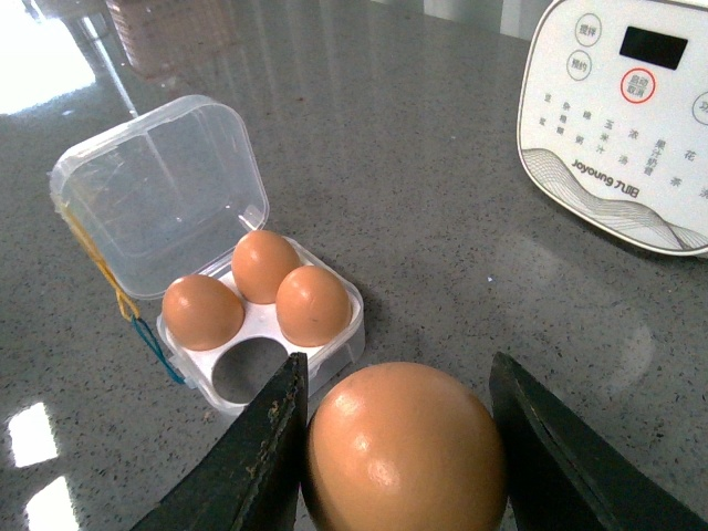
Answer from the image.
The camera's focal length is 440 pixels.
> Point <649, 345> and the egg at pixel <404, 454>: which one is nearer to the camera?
The egg at pixel <404, 454>
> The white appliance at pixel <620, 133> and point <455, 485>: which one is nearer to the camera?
Point <455, 485>
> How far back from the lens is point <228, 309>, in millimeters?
Roughly 253 millimeters
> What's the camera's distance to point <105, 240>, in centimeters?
Roughly 24 centimeters
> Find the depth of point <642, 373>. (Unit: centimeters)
Roughly 24 centimeters
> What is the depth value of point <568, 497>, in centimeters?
Roughly 7 centimeters
